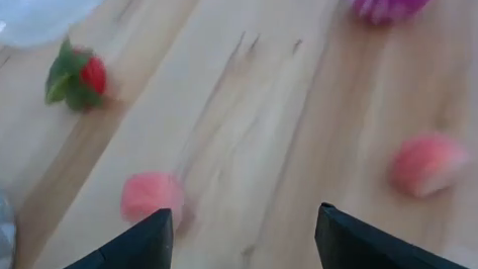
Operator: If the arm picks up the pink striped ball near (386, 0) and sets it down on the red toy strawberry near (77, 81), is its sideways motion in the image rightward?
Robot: no
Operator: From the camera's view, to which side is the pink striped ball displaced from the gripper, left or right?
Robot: right
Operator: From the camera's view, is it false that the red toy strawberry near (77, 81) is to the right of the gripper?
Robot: yes
